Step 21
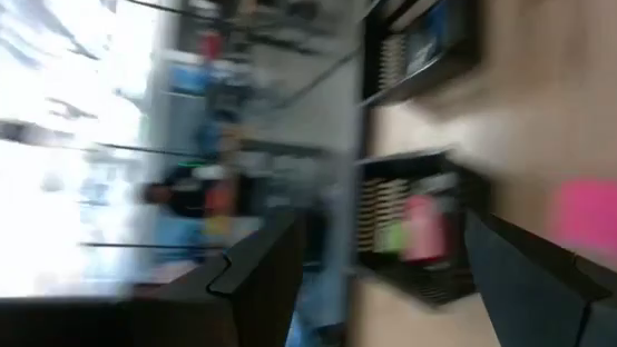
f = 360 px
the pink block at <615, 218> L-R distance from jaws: Right by 0.11 meters.
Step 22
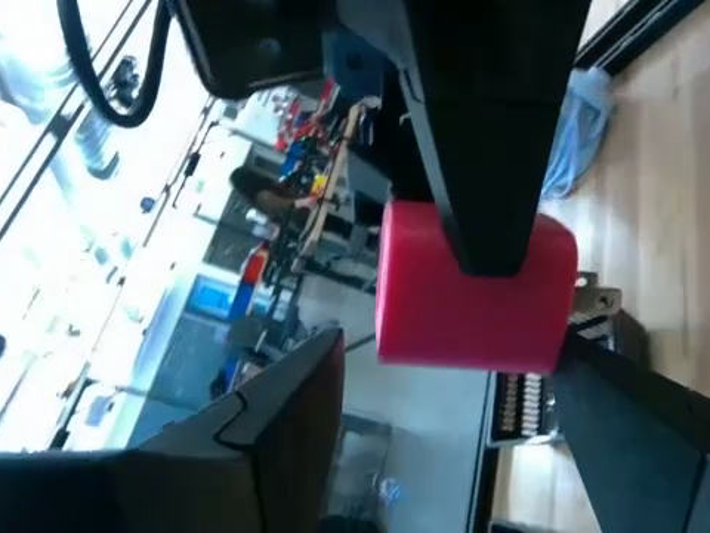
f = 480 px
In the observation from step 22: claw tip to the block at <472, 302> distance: 0.02 meters.
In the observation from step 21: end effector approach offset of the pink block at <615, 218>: 0.05 meters.
